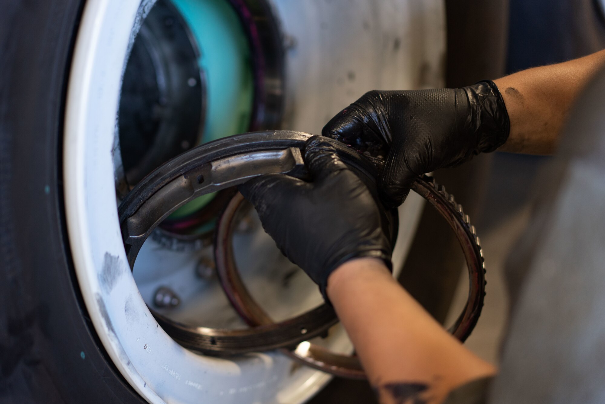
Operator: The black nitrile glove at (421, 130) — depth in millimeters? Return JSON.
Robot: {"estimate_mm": 525}
